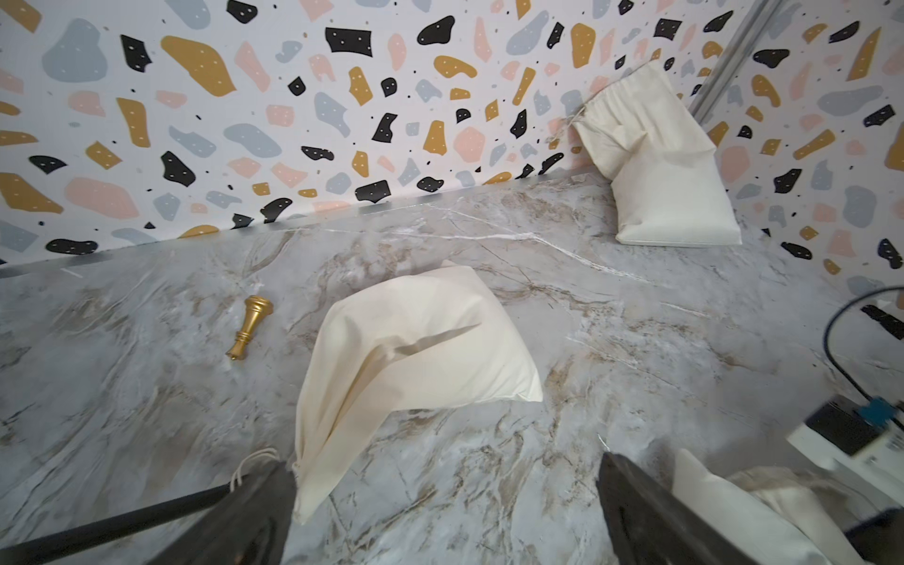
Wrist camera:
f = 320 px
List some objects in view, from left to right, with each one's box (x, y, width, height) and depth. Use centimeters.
- gold chess piece: [226, 295, 48, 65]; 35.4 cm
- cream fabric bag: [292, 261, 251, 262]; 28.7 cm
- cream fabric bag: [573, 62, 168, 185]; 46.7 cm
- cream fabric bag: [726, 467, 140, 98]; 31.3 cm

